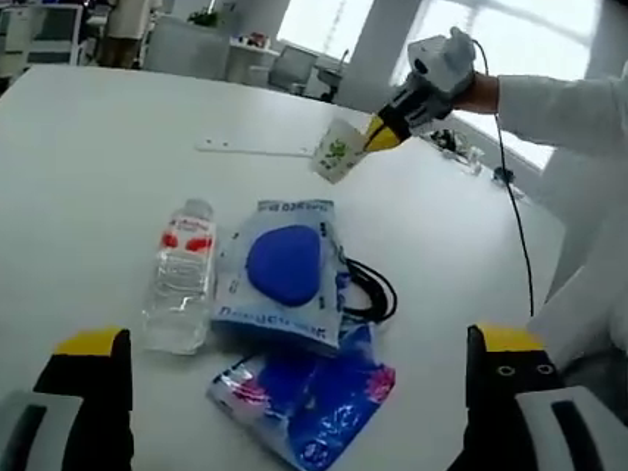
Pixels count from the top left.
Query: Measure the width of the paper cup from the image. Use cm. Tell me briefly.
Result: Approximately 6 cm.
